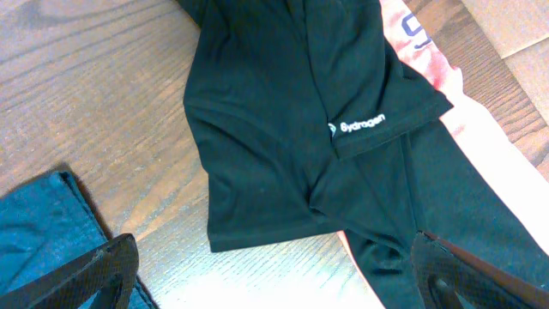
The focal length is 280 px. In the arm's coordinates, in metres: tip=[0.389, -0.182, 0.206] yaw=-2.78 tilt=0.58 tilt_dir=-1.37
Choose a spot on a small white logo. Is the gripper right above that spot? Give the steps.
Small white logo: at (347, 128)
Going straight down, the gripper lands at: (253, 213)
Error right in the image ≈ 0.100 m
Error up in the image ≈ 0.091 m
Image right, in the arm's axes = (cos(yaw), sin(yaw)) = (cos(-2.78), sin(-2.78)) = (-0.935, -0.354)
Image up, in the arm's axes = (-sin(yaw), cos(yaw)) = (0.354, -0.935)
Move = error right · image right + error up · image up = 0.100 · (-0.935, -0.354) + 0.091 · (0.354, -0.935) = (-0.061, -0.120) m
New position = tip + move = (0.389, -0.182) + (-0.061, -0.120) = (0.328, -0.302) m
Length of the move = √((-0.061)² + (-0.120)²) = 0.135 m
Lined up (within 0.02 m)? 0.135 ≥ 0.02, so no
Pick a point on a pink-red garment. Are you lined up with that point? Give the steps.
Pink-red garment: at (517, 183)
Going straight down, the gripper lands at: (253, 213)
Error right in the image ≈ 0.318 m
Error up in the image ≈ 0.034 m
Image right, in the arm's axes = (cos(yaw), sin(yaw)) = (cos(-2.78), sin(-2.78)) = (-0.935, -0.354)
Image up, in the arm's axes = (-sin(yaw), cos(yaw)) = (0.354, -0.935)
Move = error right · image right + error up · image up = 0.318 · (-0.935, -0.354) + 0.034 · (0.354, -0.935) = (-0.285, -0.144) m
New position = tip + move = (0.389, -0.182) + (-0.285, -0.144) = (0.104, -0.326) m
Length of the move = √((-0.285)² + (-0.144)²) = 0.319 m
Lined up (within 0.02 m)? 0.319 ≥ 0.02, so no
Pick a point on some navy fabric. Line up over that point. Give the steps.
Navy fabric: at (50, 228)
Going straight down, the gripper lands at: (253, 213)
Error right in the image ≈ -0.208 m
Error up in the image ≈ -0.016 m
Image right, in the arm's axes = (cos(yaw), sin(yaw)) = (cos(-2.78), sin(-2.78)) = (-0.935, -0.354)
Image up, in the arm's axes = (-sin(yaw), cos(yaw)) = (0.354, -0.935)
Move = error right · image right + error up · image up = -0.208 · (-0.935, -0.354) + (-0.016) · (0.354, -0.935) = (0.189, 0.089) m
New position = tip + move = (0.389, -0.182) + (0.189, 0.089) = (0.578, -0.093) m
Length of the move = √(0.189² + 0.089²) = 0.209 m
Lined up before the move (within 0.02 m)? 0.209 ≥ 0.02, so no
